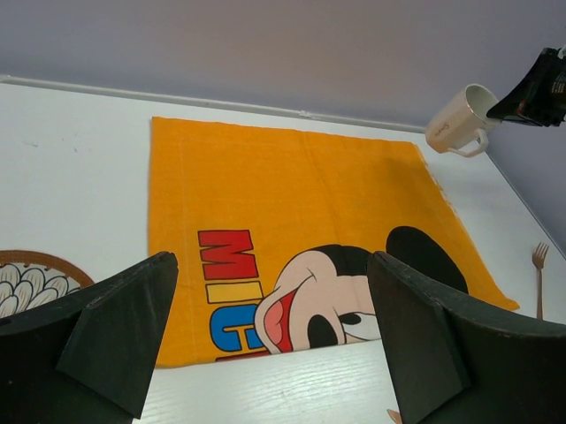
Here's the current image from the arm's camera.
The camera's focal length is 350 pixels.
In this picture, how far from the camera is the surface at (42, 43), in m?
0.535 m

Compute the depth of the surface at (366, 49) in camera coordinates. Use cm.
66.1 cm

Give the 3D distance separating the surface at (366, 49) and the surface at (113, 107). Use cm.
47.4 cm

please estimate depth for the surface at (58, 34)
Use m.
0.530 m

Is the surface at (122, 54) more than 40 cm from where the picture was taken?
Yes

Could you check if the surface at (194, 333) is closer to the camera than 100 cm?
Yes

